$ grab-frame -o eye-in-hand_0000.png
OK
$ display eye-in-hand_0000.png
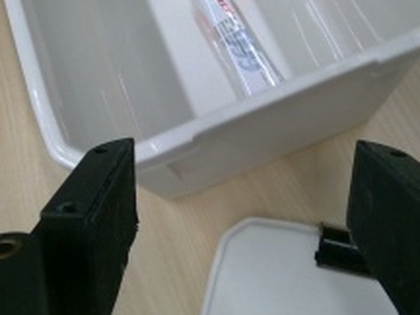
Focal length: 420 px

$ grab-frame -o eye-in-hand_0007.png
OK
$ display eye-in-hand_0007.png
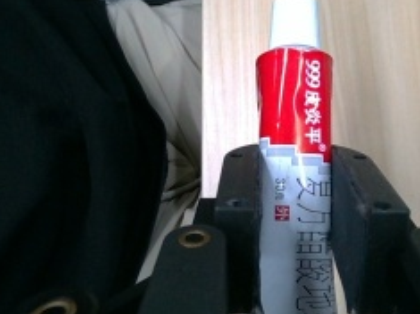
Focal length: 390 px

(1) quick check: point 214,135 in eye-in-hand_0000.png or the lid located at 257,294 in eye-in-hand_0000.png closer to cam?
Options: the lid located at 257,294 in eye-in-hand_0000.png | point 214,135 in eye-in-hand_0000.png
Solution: point 214,135 in eye-in-hand_0000.png
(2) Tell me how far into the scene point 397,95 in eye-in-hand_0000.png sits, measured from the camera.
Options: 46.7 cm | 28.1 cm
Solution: 28.1 cm
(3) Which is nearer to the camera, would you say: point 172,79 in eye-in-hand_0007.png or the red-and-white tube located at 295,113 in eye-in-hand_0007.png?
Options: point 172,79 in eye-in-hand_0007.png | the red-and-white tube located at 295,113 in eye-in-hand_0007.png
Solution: the red-and-white tube located at 295,113 in eye-in-hand_0007.png
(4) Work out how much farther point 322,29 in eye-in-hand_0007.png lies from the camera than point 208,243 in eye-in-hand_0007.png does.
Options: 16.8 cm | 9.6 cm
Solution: 16.8 cm
